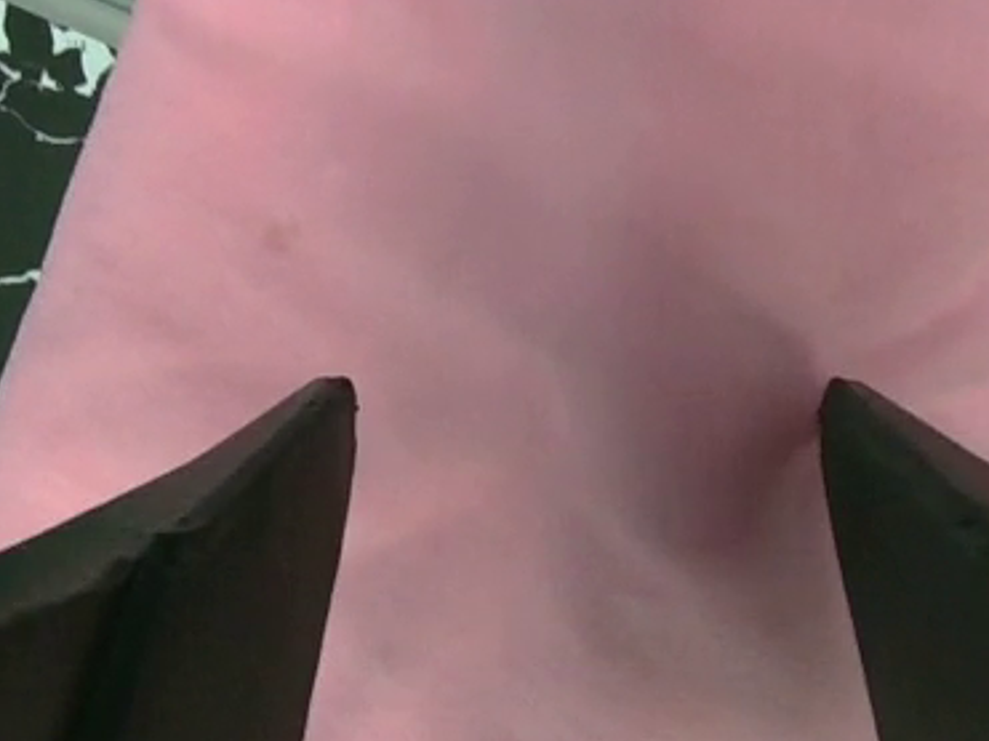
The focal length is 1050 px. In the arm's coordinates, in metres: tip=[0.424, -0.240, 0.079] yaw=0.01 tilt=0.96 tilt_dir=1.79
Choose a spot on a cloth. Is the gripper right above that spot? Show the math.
Cloth: pixel (595, 675)
Where the gripper would land: (630, 398)
Gap right in the image ≈ -0.007 m
Gap up in the image ≈ -0.047 m
Image right, in the arm's axes = (cos(yaw), sin(yaw)) = (cos(0.01), sin(0.01)) = (1.000, 0.010)
Image up, in the arm's axes = (-sin(yaw), cos(yaw)) = (-0.010, 1.000)
Move = gap right × image right + gap up × image up = -0.007 × (1.000, 0.010) + (-0.047) × (-0.010, 1.000) = (-0.007, -0.047) m
Goal = tip + move = (0.424, -0.240) + (-0.007, -0.047) = (0.417, -0.287) m
Length of the move = √((-0.007)² + (-0.047)²) = 0.048 m
Lined up (within 0.02 m)? 0.048 ≥ 0.02, so no
